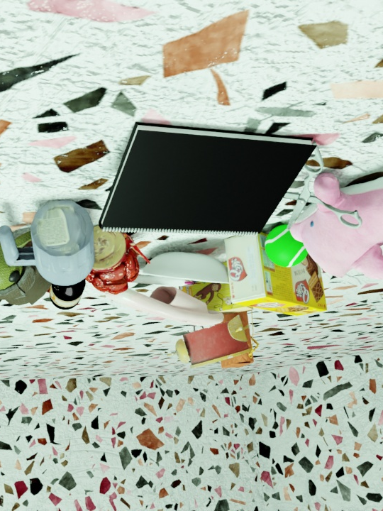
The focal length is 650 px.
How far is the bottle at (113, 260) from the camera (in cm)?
96.2
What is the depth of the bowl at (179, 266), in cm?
107.3
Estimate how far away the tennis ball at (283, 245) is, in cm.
99.1
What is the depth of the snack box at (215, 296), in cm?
120.9
